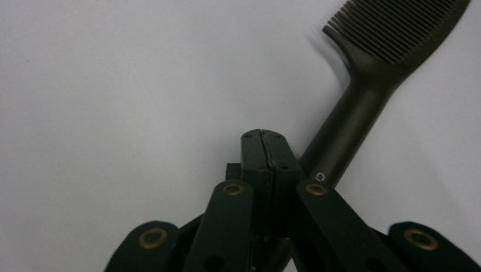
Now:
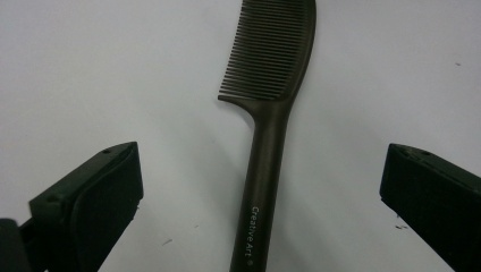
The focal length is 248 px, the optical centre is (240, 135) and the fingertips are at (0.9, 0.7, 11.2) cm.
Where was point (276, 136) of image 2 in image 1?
[372, 105]
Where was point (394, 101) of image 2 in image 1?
out of view
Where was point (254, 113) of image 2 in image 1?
[356, 68]
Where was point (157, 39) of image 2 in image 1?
out of view
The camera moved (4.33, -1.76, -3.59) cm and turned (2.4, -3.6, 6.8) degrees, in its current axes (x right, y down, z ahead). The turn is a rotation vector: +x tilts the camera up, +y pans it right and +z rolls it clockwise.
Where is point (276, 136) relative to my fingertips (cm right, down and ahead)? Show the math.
Match in image 1: (372, 105)
Lens distortion: small
Corrected for the turn = (372, 105) rotated by (-2.4, 3.6, -6.8) degrees = (388, 98)
Parallax in x = 388 - 276 = 112 px
Pixels from centre = 388 - 240 = 148 px
Depth = (focal length * move right - pixels from centre * move ahead) / parallax = (248 * 4.33 - 148 * (-3.59)) / 112 = (1073.84 - (-531.32)) / 112 = 1605.16 / 112 = 14.3 cm
Right of the camera = (x - centre x) * depth / focal length = (276 - 240) * 14.3 / 248 = 2.1 cm
Down from the camera = (y - centre y) * depth / focal length = (136 - 135) * 14.3 / 248 = 0.1 cm
From the fingertips = (right, down, depth) - fingertips = (2.1, 0.1, 14.3) - (0.9, 0.7, 11.2) = (1.2, -0.6, 3.1) cm
Between the fingers? no
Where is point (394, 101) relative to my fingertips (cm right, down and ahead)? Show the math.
Match in image 1: out of view, so can't triangulate
Estimated depth ≈ 16.0 cm
Right of the camera ≈ 10.1 cm
Down from the camera ≈ -2.2 cm
From the fingertips = (right, down, depth) - fingertips = (10.1, -2.2, 16.0) - (0.9, 0.7, 11.2) = (9.2, -2.9, 4.8) cm
Between the fingers? no
